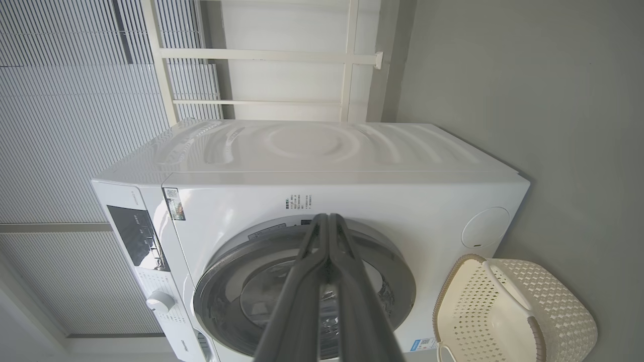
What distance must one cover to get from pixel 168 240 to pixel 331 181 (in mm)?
310

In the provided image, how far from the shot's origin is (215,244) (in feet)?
1.465

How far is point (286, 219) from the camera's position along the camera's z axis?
44.0 cm

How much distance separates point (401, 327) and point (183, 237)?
570 millimetres

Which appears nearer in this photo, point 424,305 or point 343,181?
point 343,181

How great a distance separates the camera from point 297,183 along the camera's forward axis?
0.417 m

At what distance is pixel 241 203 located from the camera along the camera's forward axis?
425 mm

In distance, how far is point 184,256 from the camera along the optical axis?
1.498 ft

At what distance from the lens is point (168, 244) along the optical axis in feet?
1.448

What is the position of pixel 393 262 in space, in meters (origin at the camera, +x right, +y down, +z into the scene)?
(0.133, 0.144, 0.435)

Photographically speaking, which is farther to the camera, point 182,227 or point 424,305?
point 424,305

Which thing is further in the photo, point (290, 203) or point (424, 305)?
point (424, 305)

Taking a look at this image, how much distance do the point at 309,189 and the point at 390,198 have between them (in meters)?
0.146

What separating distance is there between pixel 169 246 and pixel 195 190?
0.137m

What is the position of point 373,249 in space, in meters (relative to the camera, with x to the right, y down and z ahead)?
(0.093, 0.117, 0.419)

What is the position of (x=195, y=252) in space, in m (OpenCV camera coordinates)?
(-0.227, 0.133, 0.453)

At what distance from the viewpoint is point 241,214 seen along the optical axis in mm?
436

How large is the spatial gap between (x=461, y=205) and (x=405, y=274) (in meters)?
0.164

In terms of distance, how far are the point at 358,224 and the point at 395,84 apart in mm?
810

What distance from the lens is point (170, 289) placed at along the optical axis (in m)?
0.504

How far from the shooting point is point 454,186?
1.418 ft
